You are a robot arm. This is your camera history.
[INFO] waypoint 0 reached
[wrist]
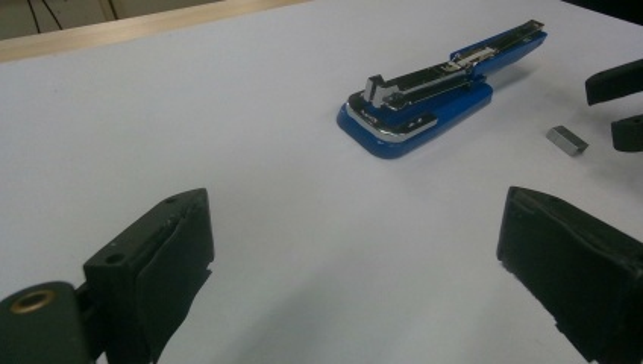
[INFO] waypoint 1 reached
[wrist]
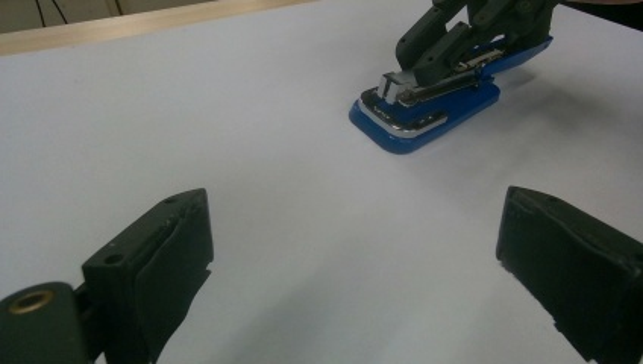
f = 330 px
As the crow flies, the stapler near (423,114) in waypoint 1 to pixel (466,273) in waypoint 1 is 113mm.
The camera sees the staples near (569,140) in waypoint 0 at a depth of 237mm.
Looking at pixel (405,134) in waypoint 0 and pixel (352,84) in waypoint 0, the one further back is pixel (352,84) in waypoint 0.
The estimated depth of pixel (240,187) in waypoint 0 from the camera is 191mm.
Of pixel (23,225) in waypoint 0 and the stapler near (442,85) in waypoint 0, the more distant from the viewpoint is the stapler near (442,85) in waypoint 0.
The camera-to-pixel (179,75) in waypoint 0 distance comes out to 264mm.
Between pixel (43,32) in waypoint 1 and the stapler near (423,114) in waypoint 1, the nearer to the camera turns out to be the stapler near (423,114) in waypoint 1.
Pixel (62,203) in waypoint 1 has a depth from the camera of 171mm.
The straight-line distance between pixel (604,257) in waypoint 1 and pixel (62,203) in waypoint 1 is 219mm.
